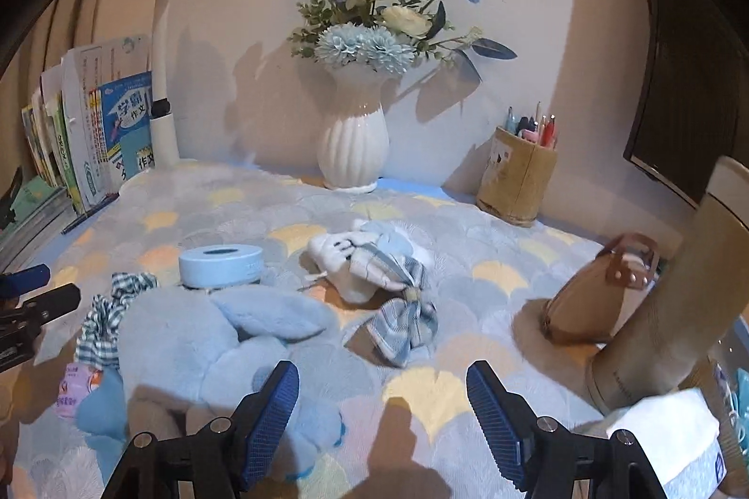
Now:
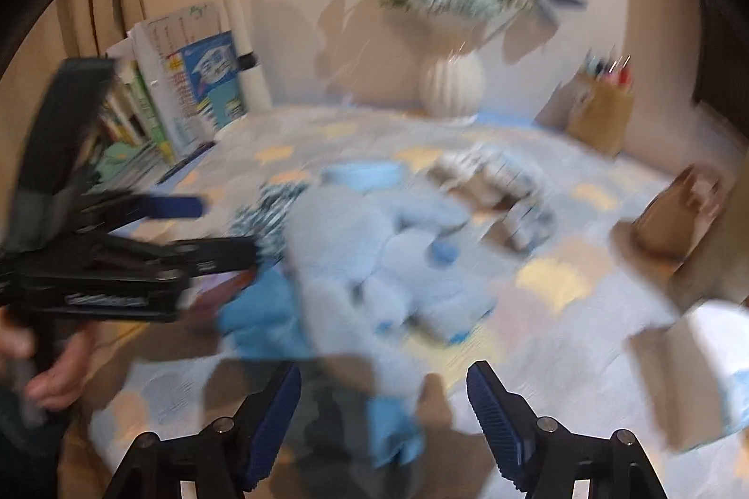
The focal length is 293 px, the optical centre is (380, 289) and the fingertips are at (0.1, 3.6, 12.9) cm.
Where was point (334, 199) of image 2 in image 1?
[158, 312]
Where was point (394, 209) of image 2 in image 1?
[235, 317]
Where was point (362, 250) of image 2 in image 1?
[184, 375]
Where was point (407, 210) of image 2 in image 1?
[248, 319]
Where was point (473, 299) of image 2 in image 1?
[321, 427]
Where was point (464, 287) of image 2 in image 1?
[310, 412]
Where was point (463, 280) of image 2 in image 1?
[309, 404]
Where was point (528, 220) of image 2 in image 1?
[404, 320]
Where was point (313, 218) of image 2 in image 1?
[136, 333]
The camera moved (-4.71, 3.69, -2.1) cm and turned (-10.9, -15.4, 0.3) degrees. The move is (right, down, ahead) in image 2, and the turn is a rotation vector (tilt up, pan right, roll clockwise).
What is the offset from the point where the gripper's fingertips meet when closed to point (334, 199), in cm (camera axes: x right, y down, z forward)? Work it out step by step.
In image 1: (158, 312)
Lens distortion: too large to triangulate
Depth by eye ≈ 15.7 cm
Right of the camera ≈ -2.6 cm
Down from the camera ≈ -5.0 cm
Offset = (right, down, depth) − fingertips = (-2.6, -5.0, 15.7) − (0.1, 3.6, 12.9) = (-2.7, -8.6, 2.8) cm
Between the fingers? no
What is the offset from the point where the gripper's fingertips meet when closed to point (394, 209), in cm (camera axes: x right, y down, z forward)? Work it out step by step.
In image 1: (235, 317)
Lens distortion: too large to triangulate
Depth by eye ≈ 18.0 cm
Right of the camera ≈ 0.9 cm
Down from the camera ≈ -5.1 cm
Offset = (right, down, depth) − fingertips = (0.9, -5.1, 18.0) − (0.1, 3.6, 12.9) = (0.8, -8.7, 5.1) cm
Between the fingers? no
